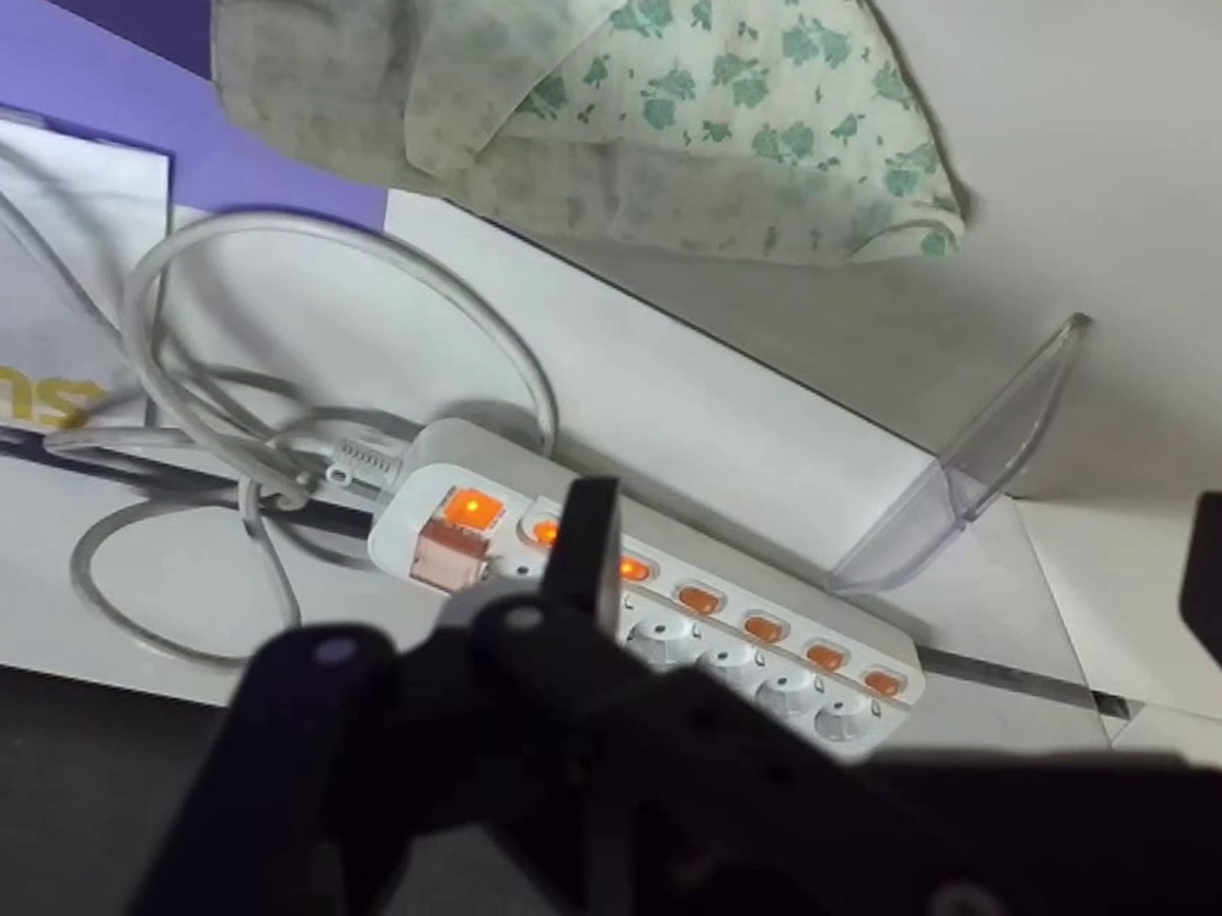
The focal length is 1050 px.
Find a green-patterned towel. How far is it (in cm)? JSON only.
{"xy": [581, 55], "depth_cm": 42.2}
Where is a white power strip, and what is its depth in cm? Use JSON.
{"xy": [722, 616], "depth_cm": 54.7}
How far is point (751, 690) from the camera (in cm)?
58.4
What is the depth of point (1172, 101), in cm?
44.8
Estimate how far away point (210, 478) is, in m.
0.525
